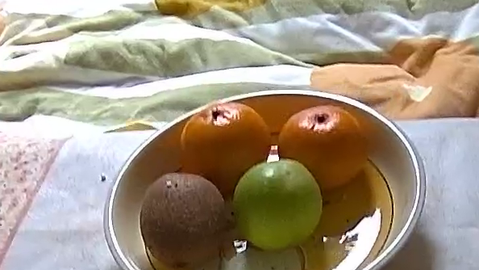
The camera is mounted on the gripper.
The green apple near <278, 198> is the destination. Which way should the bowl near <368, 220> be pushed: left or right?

left

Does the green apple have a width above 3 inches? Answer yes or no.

no

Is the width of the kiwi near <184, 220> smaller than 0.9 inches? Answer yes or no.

no

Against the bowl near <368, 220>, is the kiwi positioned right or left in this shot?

left

